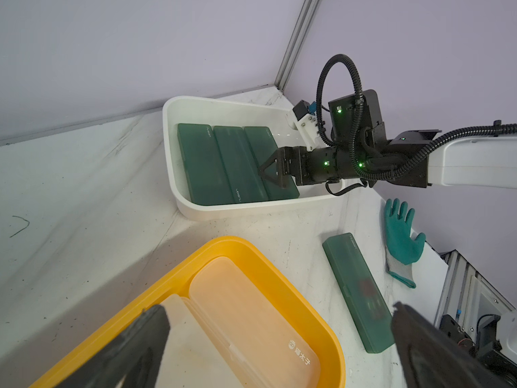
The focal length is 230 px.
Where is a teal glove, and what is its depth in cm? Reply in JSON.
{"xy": [405, 248], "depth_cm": 55.5}
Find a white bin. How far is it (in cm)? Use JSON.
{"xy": [184, 109], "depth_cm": 46.0}
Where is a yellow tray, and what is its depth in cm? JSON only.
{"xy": [288, 300], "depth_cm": 33.5}
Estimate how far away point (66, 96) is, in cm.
39.1
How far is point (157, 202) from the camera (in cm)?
39.3
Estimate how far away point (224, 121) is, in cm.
51.7
